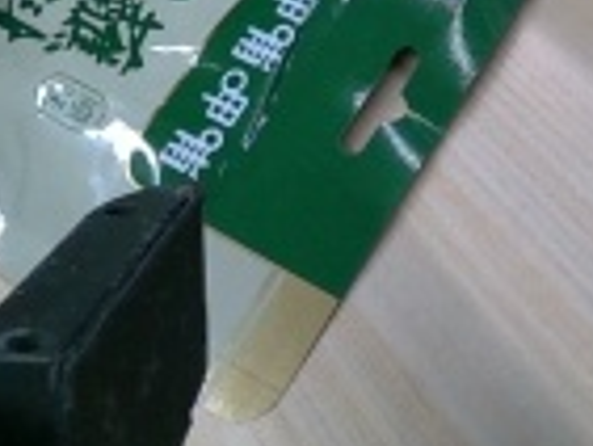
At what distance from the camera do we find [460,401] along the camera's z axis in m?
0.150

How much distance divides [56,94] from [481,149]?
0.086 m

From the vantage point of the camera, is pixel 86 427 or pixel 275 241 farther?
pixel 275 241

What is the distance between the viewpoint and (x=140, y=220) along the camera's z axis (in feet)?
0.300

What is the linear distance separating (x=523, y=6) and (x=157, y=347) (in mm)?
123

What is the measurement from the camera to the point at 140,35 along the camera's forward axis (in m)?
0.191

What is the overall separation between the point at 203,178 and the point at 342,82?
0.105 feet

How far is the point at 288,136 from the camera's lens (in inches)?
6.82

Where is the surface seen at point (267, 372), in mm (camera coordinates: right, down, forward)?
(-4, 25, 160)

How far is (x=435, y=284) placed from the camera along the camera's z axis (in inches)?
6.30

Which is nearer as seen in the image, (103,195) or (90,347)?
(90,347)

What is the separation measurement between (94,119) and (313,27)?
0.047 meters

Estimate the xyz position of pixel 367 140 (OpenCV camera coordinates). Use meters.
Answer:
(0.014, -0.016, 0.173)

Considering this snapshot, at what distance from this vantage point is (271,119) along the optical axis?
0.175 metres

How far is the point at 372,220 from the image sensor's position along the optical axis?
0.166 metres

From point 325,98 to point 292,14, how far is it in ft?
0.069

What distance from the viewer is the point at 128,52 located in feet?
0.623

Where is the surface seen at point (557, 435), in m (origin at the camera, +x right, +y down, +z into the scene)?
(0.042, 0.034, 0.143)

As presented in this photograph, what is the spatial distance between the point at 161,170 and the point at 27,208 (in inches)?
1.11

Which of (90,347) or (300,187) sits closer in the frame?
(90,347)

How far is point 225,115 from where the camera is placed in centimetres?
17.7
